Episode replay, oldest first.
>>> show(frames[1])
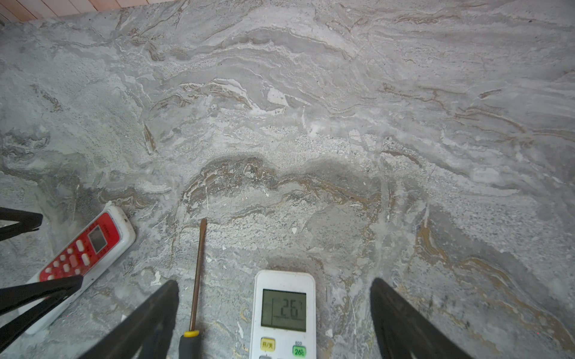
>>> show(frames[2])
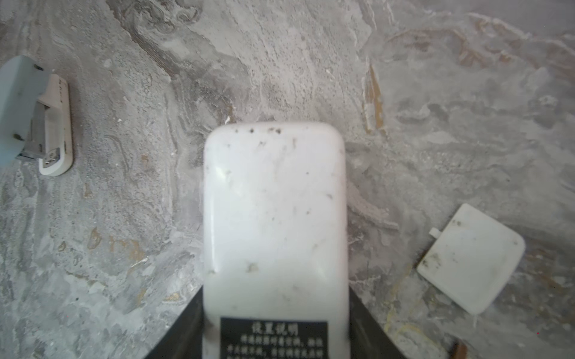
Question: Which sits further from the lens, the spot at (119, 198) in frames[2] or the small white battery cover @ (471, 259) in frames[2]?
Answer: The spot at (119, 198) in frames[2].

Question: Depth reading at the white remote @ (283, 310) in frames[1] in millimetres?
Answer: 172 mm.

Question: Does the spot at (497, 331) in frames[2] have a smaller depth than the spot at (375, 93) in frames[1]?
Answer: Yes.

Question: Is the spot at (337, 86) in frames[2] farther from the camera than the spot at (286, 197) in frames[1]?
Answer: No.

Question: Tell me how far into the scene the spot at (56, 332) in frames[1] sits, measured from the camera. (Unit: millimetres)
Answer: 215 mm.

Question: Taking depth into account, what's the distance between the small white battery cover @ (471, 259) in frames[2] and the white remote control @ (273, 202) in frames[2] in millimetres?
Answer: 122 mm.

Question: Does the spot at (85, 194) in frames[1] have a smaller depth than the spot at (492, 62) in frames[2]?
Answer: No.

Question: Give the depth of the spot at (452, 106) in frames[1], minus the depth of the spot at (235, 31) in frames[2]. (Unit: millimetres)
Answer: 35 mm.

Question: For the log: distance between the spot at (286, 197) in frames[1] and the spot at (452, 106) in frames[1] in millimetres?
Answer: 206 mm.

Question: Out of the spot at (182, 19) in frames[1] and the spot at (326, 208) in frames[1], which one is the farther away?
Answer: The spot at (182, 19) in frames[1].

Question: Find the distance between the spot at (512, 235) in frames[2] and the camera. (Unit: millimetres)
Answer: 109 mm.

